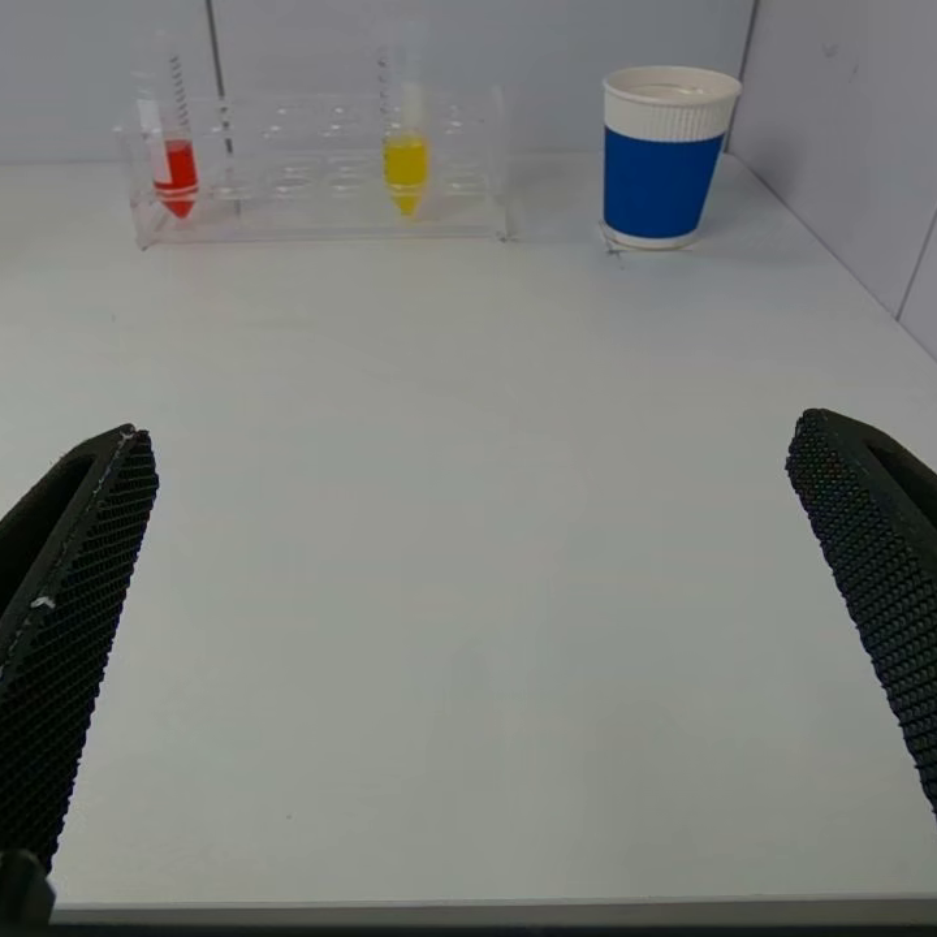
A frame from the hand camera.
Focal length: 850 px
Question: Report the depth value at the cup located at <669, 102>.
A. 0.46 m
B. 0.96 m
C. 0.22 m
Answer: A

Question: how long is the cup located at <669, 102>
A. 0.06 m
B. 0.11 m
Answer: B

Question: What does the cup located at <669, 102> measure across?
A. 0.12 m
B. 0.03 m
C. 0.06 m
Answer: C

